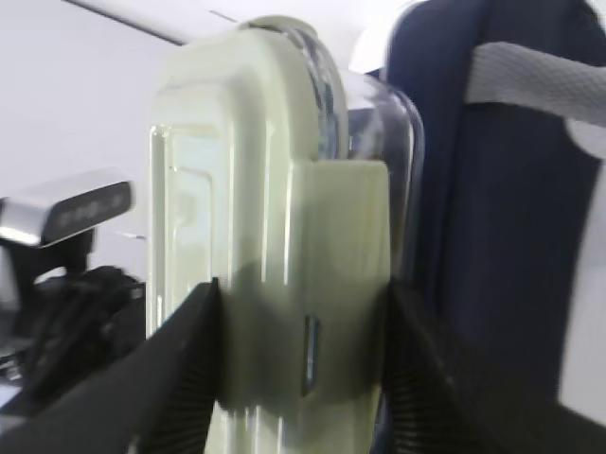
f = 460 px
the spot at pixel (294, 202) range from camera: 9 cm
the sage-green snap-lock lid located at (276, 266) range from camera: 10 cm
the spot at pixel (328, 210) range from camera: 9 cm
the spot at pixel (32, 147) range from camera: 83 cm
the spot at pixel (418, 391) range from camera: 8 cm
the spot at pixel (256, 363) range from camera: 10 cm
